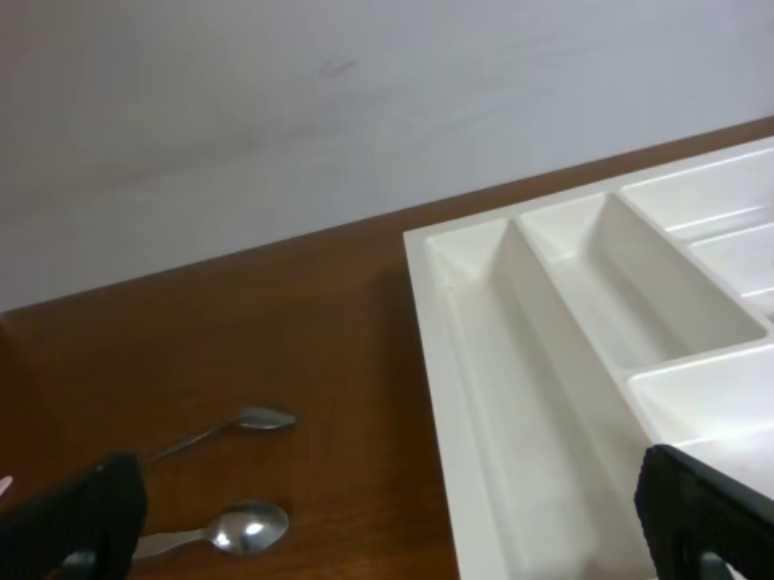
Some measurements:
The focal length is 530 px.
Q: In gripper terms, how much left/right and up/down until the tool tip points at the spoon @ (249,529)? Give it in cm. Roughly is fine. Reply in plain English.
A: Before approaching the spoon @ (249,529), the arm must first move 8 cm to the left and 17 cm down.
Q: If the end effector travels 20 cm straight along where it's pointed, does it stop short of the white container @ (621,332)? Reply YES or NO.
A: YES
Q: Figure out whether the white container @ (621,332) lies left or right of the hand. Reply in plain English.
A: Horizontally, the white container @ (621,332) is offset from the gripper to the right.
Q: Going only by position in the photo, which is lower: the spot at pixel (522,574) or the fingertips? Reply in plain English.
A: The spot at pixel (522,574) is lower in the photo.
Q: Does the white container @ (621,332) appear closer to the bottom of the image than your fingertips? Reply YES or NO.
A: NO.
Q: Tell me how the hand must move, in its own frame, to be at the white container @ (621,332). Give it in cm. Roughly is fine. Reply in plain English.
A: The TCP reaches the white container @ (621,332) after a tool-frame translation of 16 cm to the right, 11 cm down and 24 cm forward.
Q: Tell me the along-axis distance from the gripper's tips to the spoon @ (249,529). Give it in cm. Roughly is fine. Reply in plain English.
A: Along the tool axis, the spoon @ (249,529) sits beyond the tool tip by 12 cm.
